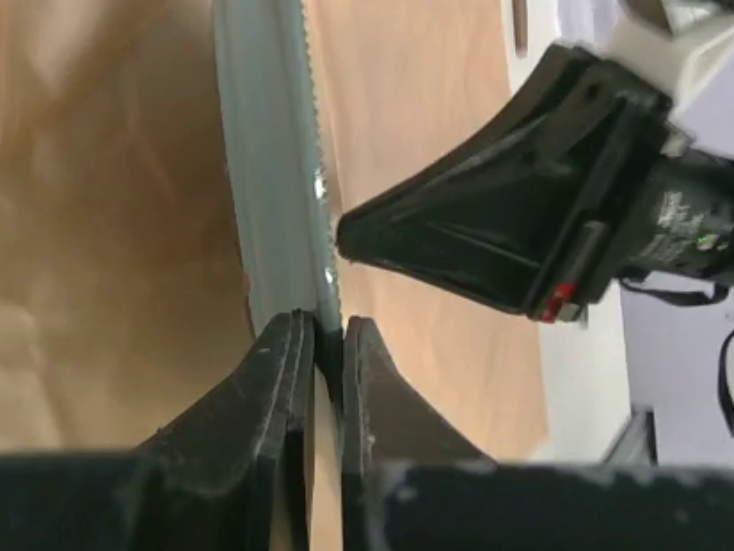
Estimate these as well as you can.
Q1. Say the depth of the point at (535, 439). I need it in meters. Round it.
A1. 0.59 m

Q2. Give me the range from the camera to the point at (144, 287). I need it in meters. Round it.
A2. 0.27 m

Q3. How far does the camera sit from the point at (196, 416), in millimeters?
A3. 87 mm

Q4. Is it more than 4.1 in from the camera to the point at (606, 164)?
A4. yep

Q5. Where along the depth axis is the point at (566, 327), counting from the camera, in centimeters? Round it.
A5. 65 cm

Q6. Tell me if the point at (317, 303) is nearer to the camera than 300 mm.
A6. yep

